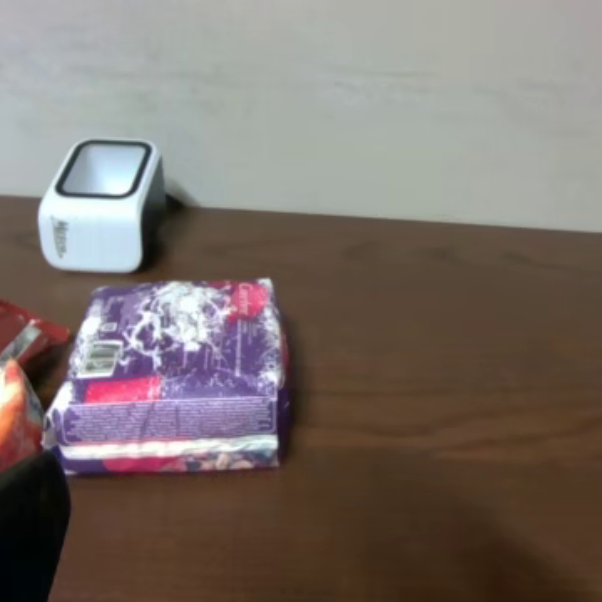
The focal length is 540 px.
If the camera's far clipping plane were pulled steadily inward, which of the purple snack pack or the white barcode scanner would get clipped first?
the white barcode scanner
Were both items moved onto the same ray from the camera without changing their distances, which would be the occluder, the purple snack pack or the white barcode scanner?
the purple snack pack
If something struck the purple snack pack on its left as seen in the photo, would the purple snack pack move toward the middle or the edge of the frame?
the middle
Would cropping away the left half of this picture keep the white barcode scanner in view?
no
